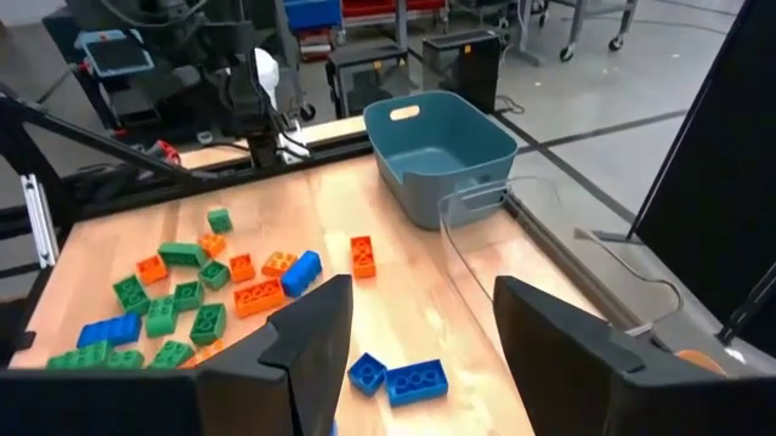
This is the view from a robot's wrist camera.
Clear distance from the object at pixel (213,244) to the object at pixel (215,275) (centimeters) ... 2.6
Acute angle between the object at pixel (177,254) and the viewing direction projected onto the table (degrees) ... 81
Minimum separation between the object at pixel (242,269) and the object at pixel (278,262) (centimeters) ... 0.9
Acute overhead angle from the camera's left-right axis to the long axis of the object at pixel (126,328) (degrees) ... 18
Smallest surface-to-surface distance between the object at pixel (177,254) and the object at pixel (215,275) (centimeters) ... 2.0
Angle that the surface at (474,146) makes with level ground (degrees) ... 82
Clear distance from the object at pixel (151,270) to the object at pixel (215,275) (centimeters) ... 6.0
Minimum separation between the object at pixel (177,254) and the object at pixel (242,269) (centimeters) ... 4.3
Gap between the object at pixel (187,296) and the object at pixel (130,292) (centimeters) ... 3.2
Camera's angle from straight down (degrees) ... 50
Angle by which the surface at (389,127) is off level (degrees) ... 82
